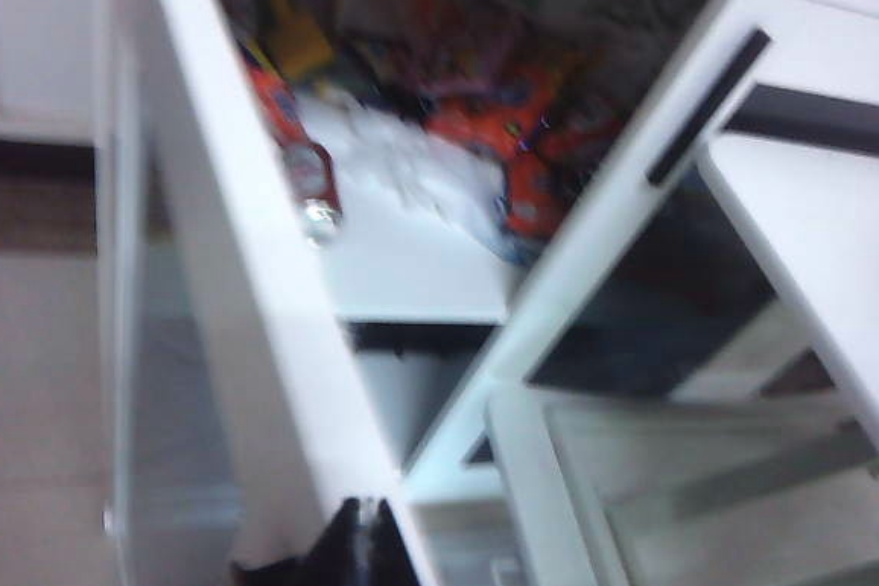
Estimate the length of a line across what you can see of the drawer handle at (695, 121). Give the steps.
Real span ~ 14.5 cm
Edge pixels: (651, 181), (764, 32)
Apparent span = sqrt((764 - 651)**2 + (181 - 32)**2) = 187 px
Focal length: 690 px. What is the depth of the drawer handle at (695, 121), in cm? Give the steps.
Distance from the camera = focal length * real span / apparent span = 690 * 14.5 / 187 = 53.5 cm
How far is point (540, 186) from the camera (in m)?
0.83
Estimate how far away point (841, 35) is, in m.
0.52
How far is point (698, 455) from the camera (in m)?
0.83
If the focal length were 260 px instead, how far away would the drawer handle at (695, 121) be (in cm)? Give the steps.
Distance from the camera = focal length * real span / apparent span = 260 * 14.5 / 187 = 20.2 cm
